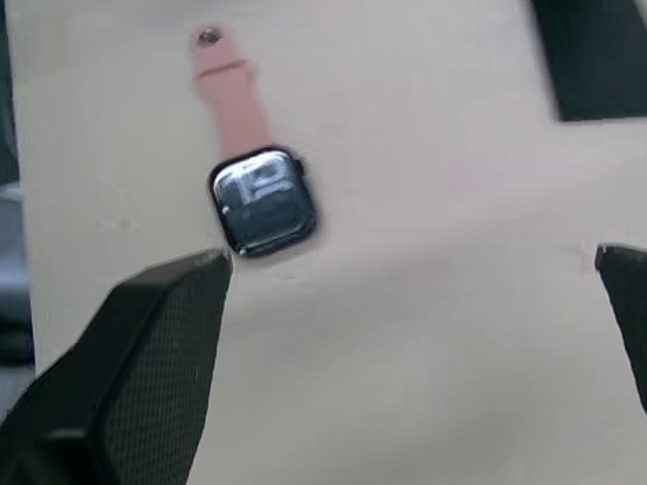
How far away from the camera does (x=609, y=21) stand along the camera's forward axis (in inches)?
9.32

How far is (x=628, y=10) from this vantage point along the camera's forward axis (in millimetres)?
239

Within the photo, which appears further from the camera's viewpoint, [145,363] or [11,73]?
[11,73]

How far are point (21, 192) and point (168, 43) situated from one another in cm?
9.4

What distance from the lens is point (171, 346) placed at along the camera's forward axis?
75 millimetres

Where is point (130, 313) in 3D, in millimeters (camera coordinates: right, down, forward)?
(-24, 9, 71)

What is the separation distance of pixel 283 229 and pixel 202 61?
104 millimetres

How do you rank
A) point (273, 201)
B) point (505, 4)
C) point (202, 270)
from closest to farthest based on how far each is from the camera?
point (202, 270), point (273, 201), point (505, 4)

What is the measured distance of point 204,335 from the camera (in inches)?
3.52

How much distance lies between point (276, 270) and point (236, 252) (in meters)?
0.017

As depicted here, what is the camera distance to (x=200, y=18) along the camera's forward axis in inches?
10.41

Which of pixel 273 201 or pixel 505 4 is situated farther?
pixel 505 4

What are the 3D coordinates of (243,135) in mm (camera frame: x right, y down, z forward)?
(-33, -45, 228)

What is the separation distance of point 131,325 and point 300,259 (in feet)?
0.430

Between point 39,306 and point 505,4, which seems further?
point 505,4

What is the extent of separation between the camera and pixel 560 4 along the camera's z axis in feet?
0.798

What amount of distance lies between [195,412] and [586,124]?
0.650ft

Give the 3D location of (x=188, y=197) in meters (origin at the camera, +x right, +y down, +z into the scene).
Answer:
(-0.053, -0.018, 0.217)

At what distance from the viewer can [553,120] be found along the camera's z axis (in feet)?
0.716

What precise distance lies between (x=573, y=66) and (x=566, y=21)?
0.094 ft

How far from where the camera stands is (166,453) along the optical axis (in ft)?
0.240

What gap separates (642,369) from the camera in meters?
0.086

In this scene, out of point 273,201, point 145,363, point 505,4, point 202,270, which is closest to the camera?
point 145,363
